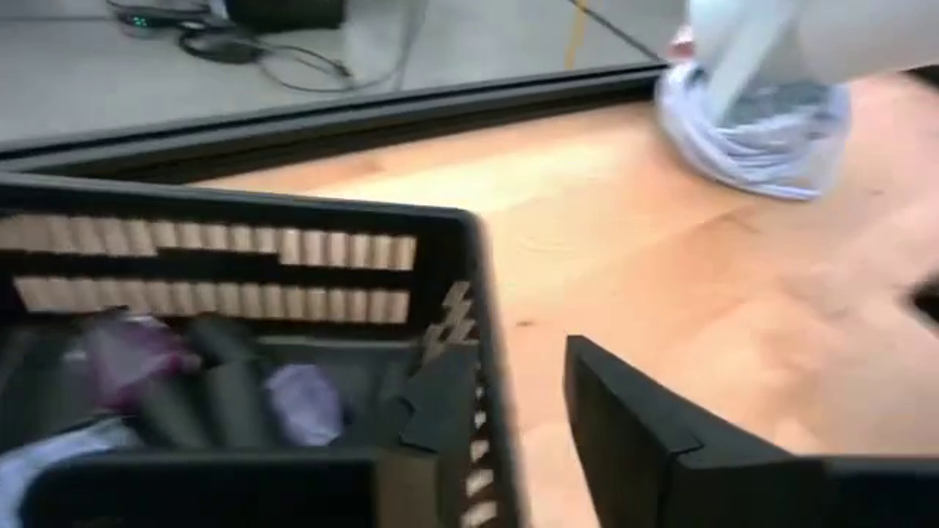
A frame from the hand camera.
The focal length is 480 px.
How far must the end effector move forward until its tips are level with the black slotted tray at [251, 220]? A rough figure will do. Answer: Around 4 cm forward.
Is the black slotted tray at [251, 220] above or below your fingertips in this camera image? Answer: The black slotted tray at [251, 220] appears above the fingertips in the camera image.
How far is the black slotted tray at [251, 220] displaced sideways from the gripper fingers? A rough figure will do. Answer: Maybe 7 cm to the left.
